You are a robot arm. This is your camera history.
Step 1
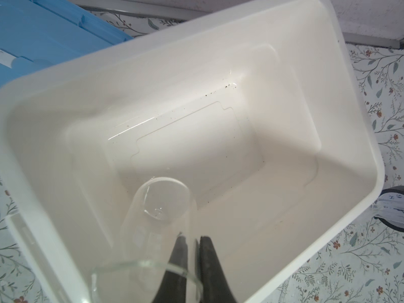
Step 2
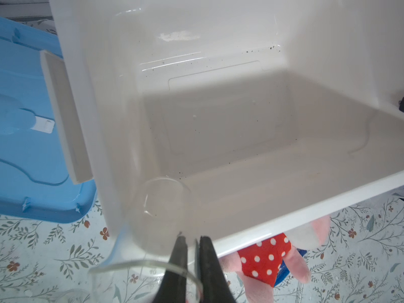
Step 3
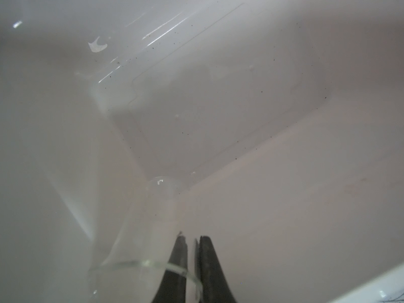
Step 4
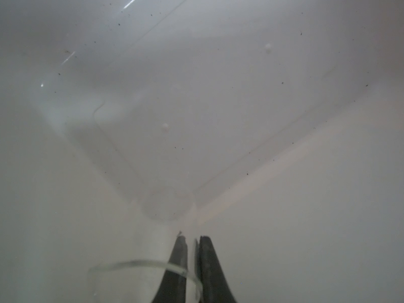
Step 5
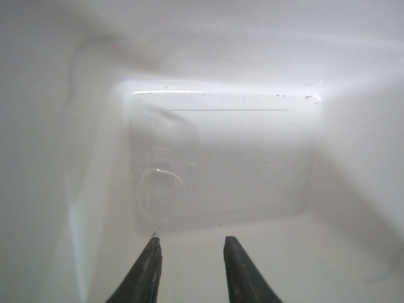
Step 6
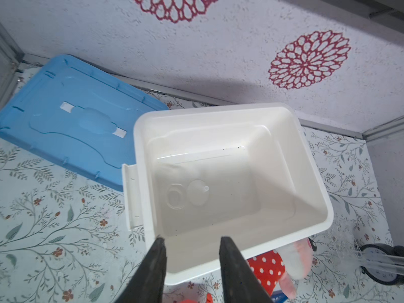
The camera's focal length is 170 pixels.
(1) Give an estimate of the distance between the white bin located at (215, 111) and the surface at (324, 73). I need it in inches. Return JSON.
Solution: {"result_in": 14.2}
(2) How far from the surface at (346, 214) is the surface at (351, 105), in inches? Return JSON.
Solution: {"result_in": 12.7}
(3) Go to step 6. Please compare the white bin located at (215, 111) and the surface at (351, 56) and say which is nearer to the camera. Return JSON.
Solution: {"result": "white bin located at (215, 111)"}
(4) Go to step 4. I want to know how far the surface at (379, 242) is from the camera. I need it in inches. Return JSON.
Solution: {"result_in": 8.9}
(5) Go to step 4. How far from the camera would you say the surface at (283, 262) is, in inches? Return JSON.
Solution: {"result_in": 8.7}
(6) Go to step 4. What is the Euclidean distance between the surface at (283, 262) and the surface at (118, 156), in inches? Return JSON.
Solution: {"result_in": 9.1}
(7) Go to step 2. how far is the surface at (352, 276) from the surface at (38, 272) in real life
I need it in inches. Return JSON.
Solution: {"result_in": 21.9}
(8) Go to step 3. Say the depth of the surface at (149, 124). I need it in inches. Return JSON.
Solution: {"result_in": 9.0}
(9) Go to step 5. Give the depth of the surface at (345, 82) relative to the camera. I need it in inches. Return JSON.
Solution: {"result_in": 8.1}
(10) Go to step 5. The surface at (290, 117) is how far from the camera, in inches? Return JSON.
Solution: {"result_in": 9.8}
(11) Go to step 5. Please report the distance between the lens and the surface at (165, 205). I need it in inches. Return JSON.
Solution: {"result_in": 9.1}
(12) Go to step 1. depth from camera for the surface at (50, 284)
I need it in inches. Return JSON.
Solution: {"result_in": 4.9}
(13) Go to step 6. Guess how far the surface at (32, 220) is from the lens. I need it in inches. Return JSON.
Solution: {"result_in": 13.0}
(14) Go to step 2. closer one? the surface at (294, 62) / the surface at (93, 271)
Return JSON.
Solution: {"result": "surface at (93, 271)"}
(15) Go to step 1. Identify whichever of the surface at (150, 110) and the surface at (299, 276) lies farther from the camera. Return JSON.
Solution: {"result": "surface at (299, 276)"}
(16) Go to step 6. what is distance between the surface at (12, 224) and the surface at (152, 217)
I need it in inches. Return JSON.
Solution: {"result_in": 12.6}
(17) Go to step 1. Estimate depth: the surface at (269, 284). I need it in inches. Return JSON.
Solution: {"result_in": 6.3}
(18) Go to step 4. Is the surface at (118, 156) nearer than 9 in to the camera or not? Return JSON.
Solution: {"result": true}
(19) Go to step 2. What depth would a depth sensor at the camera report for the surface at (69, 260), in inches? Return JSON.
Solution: {"result_in": 9.9}
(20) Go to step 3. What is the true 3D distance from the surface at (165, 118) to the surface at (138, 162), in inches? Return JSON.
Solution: {"result_in": 2.7}
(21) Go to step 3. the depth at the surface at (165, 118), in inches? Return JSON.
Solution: {"result_in": 9.0}
